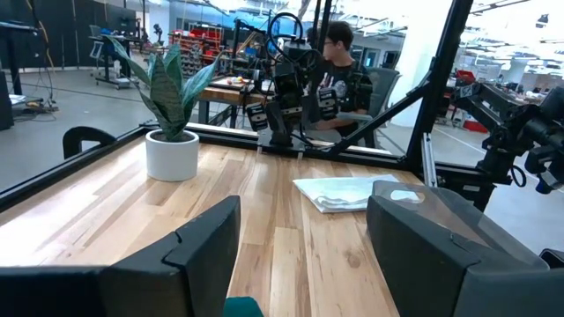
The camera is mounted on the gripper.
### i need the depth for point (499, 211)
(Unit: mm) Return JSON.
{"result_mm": 2816}

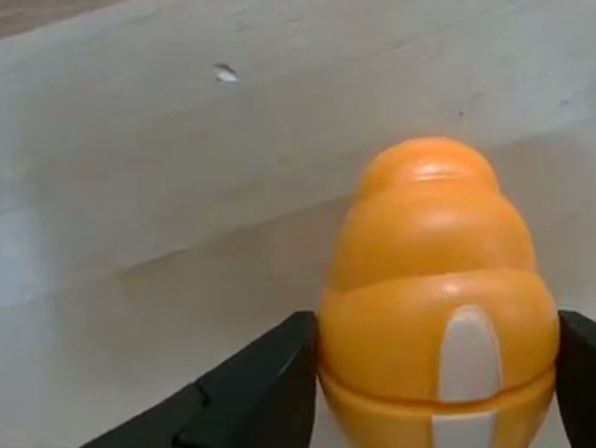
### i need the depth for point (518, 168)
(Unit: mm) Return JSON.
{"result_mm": 109}

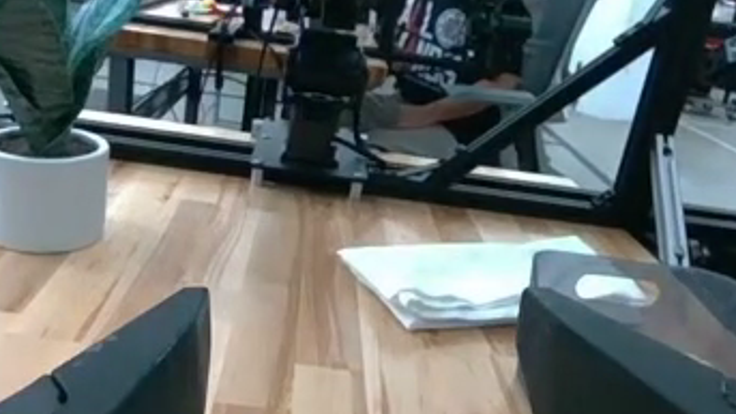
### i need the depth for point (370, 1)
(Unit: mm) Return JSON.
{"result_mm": 597}

